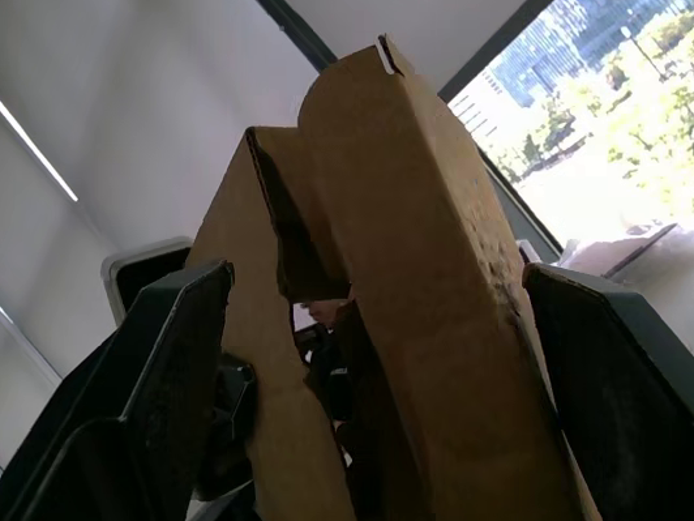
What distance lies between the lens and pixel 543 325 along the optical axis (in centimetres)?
8.8

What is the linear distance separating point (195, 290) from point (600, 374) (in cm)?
6.3

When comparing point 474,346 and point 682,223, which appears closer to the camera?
point 474,346

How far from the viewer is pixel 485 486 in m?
0.08

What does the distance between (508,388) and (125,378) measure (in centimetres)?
5.6

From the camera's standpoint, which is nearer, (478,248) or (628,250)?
(478,248)

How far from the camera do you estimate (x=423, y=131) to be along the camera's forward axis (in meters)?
0.09

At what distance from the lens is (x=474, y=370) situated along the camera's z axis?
0.273 feet

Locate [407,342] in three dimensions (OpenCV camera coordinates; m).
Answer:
(0.010, 0.014, 0.087)

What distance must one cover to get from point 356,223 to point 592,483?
5.5 cm

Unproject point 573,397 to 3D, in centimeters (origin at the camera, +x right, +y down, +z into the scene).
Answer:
(3.5, 2.1, 7.9)

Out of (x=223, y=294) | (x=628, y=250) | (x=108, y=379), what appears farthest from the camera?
(x=628, y=250)

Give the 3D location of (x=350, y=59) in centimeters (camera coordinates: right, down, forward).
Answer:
(0.1, -3.7, 9.2)

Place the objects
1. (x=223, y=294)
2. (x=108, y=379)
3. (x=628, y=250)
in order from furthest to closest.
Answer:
1. (x=628, y=250)
2. (x=223, y=294)
3. (x=108, y=379)

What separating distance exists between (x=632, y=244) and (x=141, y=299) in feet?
1.96

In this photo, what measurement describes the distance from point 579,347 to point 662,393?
0.053 ft

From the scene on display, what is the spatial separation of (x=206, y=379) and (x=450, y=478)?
43mm

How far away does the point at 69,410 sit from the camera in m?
0.06

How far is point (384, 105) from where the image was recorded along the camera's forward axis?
88 millimetres

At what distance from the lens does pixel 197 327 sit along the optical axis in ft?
0.27

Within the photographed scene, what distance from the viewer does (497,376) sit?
0.08m

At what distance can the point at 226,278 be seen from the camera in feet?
0.31
